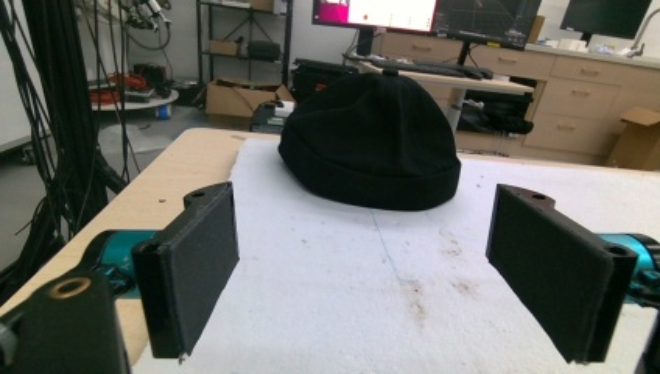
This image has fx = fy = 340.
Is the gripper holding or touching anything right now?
No, the gripper is open and isn't holding anything.
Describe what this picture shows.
A robot gripper's two open jaws face a black hat on a covered table, with shelves, cables, drawers and monitors in the room behind.
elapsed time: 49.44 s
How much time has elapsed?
The elapsed time is 49.44 s.
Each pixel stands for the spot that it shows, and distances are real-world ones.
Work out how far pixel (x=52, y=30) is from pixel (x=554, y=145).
They're about 324.6 centimeters apart.
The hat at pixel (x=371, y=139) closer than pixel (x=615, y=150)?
yep
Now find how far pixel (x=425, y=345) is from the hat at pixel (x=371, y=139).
18.2 centimeters or so.
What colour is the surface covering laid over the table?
White
